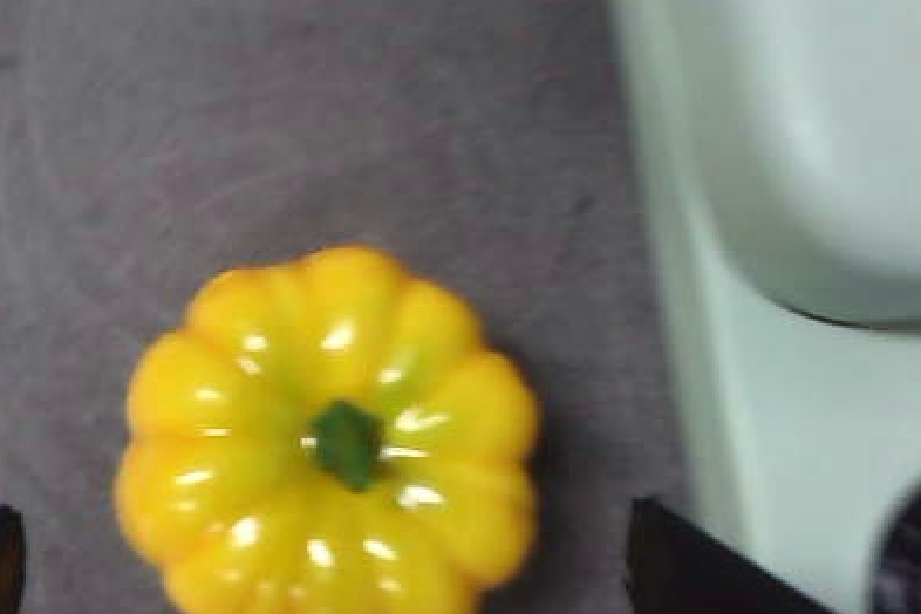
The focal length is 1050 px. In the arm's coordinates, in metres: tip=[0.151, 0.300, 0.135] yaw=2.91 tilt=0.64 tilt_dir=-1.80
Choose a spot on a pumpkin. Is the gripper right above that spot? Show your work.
Pumpkin: at (331, 460)
Where the gripper would land: (327, 550)
Error right in the picture ≈ 0.000 m
Error up in the picture ≈ 0.014 m
Picture right, in the arm's axes = (cos(yaw), sin(yaw)) = (cos(2.91), sin(2.91)) = (-0.973, 0.230)
Picture up, in the arm's axes = (-sin(yaw), cos(yaw)) = (-0.230, -0.973)
Move = error right × picture right + error up × picture up = 0.000 × (-0.973, 0.230) + 0.014 × (-0.230, -0.973) = (-0.003, -0.014) m
Target = tip + move = (0.151, 0.300) + (-0.003, -0.014) = (0.148, 0.286) m
Distance to move = √((-0.003)² + (-0.014)²) = 0.014 m
Lined up (within 0.02 m)? 0.014 < 0.02, so yes
